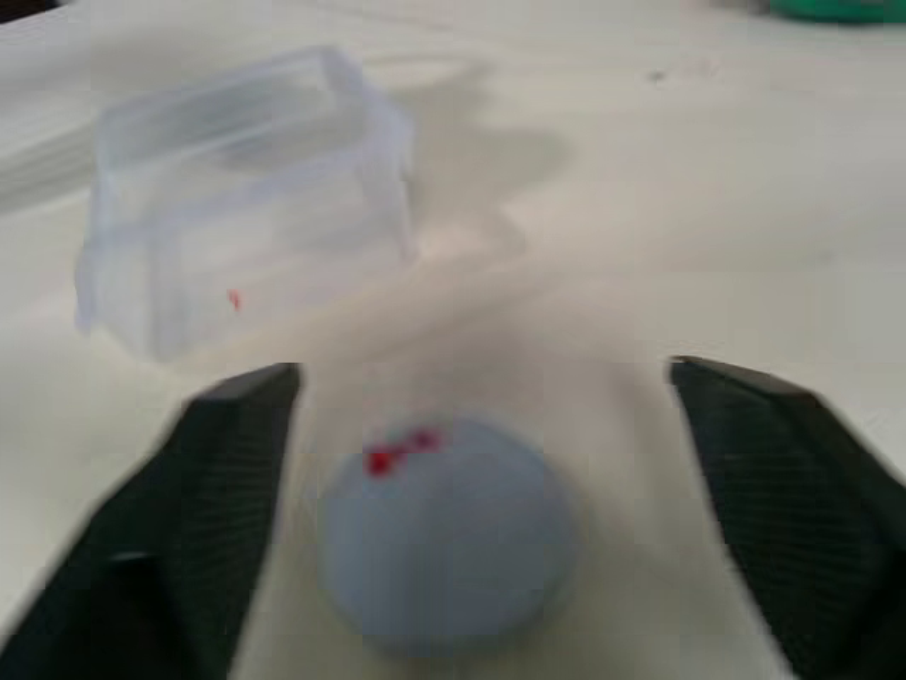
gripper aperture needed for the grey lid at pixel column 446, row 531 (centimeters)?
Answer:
4.6 centimeters
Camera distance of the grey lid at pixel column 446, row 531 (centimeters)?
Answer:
9.4 centimeters
